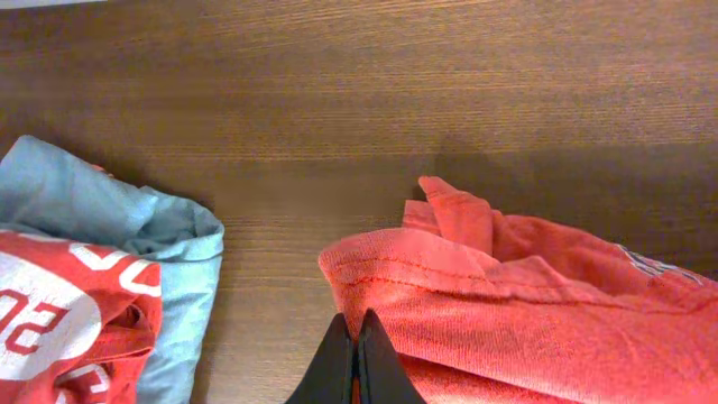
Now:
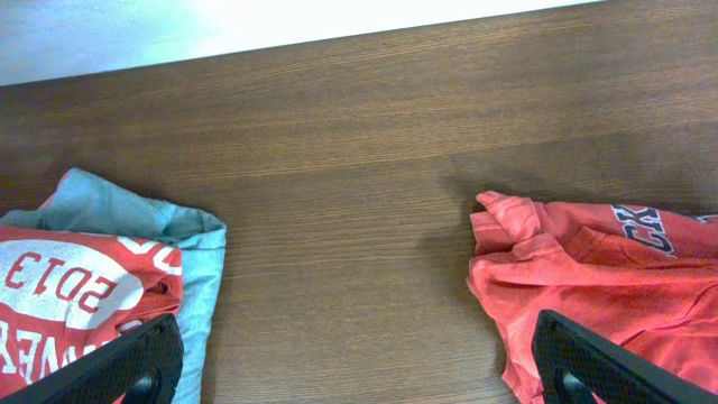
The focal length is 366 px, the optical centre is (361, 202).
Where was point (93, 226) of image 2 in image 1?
[47, 217]
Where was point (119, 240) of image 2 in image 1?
[72, 250]
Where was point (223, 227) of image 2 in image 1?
[220, 229]
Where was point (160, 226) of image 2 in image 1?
[136, 223]
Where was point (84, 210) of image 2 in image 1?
[37, 194]
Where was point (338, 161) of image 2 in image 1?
[375, 148]
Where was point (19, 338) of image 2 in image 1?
out of view
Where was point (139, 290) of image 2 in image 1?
[96, 325]
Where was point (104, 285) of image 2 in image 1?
[48, 313]
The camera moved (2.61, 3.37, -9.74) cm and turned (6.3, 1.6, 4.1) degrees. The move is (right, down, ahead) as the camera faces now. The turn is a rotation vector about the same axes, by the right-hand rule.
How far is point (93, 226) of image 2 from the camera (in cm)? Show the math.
Same point in image 1: (47, 217)
Lens distortion: small
With the camera's turn undone = (47, 217) rotated by (-6.3, -1.6, -4.1) degrees = (28, 282)
Disparity in x = 28 − 93 = -65 px
Pixels from centre = 28 − 361 = -333 px
Depth = (focal length × move right − pixels from centre × move ahead) / disparity = (366 × 2.61 − (-333) × (-9.74)) / (-65) = (955.26 − 3243.42) / (-65) = -2288.16 / (-65) = 35.2 cm
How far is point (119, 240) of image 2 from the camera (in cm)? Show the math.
Same point in image 1: (72, 250)
Lens distortion: small
With the camera's turn undone = (72, 250) rotated by (-6.3, -1.6, -4.1) degrees = (54, 315)
Disparity in y = 315 − 240 = 75 px
Pixels from centre = 315 − 202 = 113 px
Depth = (focal length × move down − pixels from centre × move ahead) / disparity = (366 × 3.37 − 113 × (-9.74)) / 75 = (1233.42 − (-1100.62)) / 75 = 2334.04 / 75 = 31.1 cm
